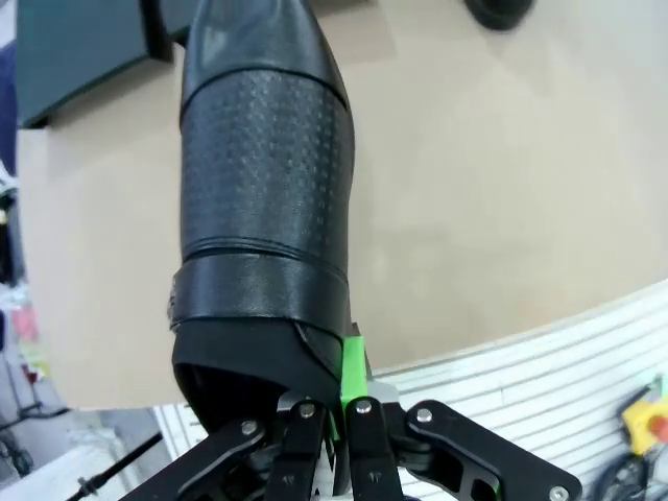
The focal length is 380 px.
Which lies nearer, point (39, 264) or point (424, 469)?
point (424, 469)

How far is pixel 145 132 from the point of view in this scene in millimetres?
381

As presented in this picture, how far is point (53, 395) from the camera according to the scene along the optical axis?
4.559ft

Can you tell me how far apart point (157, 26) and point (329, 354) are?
0.41 meters

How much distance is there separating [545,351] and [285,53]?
20.10 inches

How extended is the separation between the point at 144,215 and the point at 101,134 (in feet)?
0.43

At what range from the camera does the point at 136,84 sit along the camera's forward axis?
38.3cm

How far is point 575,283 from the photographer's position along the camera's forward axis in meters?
0.34

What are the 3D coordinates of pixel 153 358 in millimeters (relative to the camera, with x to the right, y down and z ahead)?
(-205, 114, 381)

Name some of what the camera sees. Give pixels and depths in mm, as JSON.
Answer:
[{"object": "shoe", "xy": [263, 198], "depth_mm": 123}]

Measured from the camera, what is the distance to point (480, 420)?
48.1 cm

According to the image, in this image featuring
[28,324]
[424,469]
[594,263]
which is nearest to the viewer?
[424,469]

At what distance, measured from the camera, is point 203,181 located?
4.93 inches

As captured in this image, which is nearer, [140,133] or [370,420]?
[370,420]

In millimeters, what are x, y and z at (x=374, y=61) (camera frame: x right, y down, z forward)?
(39, -202, 354)

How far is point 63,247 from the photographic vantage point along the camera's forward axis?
395mm

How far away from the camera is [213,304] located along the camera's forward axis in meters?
0.11

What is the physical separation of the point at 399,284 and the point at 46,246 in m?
0.45
